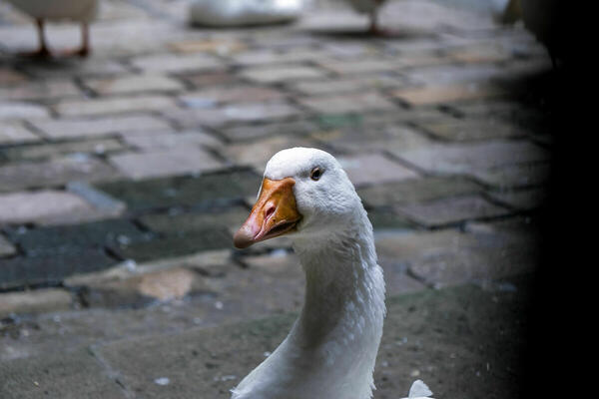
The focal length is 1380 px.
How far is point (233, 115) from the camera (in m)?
2.736
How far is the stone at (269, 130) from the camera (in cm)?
265.6
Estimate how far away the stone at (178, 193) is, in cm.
228.6
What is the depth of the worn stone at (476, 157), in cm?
249.8
